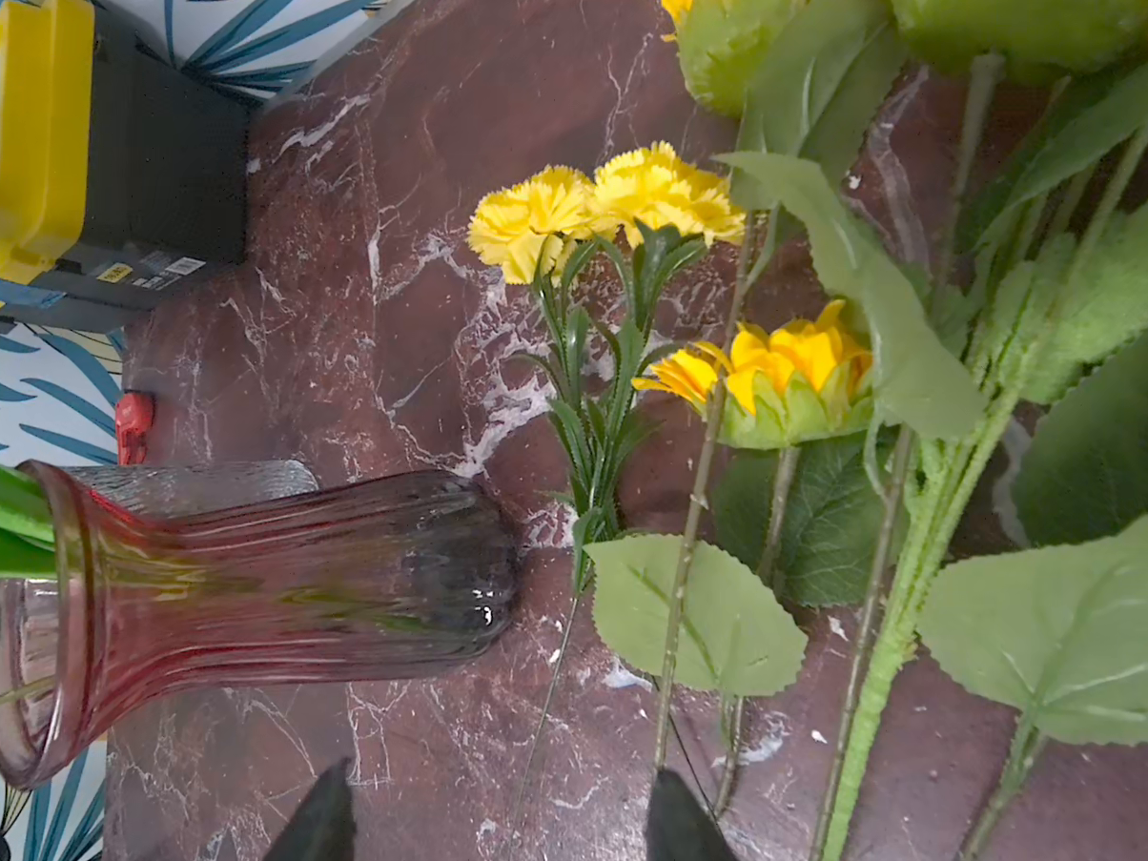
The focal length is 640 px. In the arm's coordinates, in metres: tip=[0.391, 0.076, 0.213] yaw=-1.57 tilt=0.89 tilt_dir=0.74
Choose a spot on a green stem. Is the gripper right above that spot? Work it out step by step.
Green stem: at (1026, 744)
Going straight down, the gripper lands at: (830, 642)
Error right in the picture ≈ 0.057 m
Error up in the picture ≈ -0.021 m
Picture right, in the arm's axes = (cos(yaw), sin(yaw)) = (cos(-1.57), sin(-1.57)) = (0.001, -1.000)
Picture up, in the arm's axes = (-sin(yaw), cos(yaw)) = (1.000, 0.001)
Move = error right · picture right + error up · picture up = 0.057 · (0.001, -1.000) + (-0.021) · (1.000, 0.001) = (-0.021, -0.057) m
Target = tip + move = (0.391, 0.076) + (-0.021, -0.057) = (0.370, 0.019) m
Distance to move = √((-0.021)² + (-0.057)²) = 0.061 m
Lined up (within 0.02 m)? 0.061 ≥ 0.02, so no
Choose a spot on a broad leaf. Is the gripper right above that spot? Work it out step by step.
Broad leaf: at (931, 394)
Going straight down, the gripper lands at: (830, 642)
Error right in the picture ≈ 0.045 m
Error up in the picture ≈ 0.075 m
Picture right, in the arm's axes = (cos(yaw), sin(yaw)) = (cos(-1.57), sin(-1.57)) = (0.001, -1.000)
Picture up, in the arm's axes = (-sin(yaw), cos(yaw)) = (1.000, 0.001)
Move = error right · picture right + error up · picture up = 0.045 · (0.001, -1.000) + 0.075 · (1.000, 0.001) = (0.075, -0.045) m
Target = tip + move = (0.391, 0.076) + (0.075, -0.045) = (0.466, 0.031) m
Distance to move = √(0.075² + (-0.045)²) = 0.087 m
Lined up (within 0.02 m)? 0.087 ≥ 0.02, so no
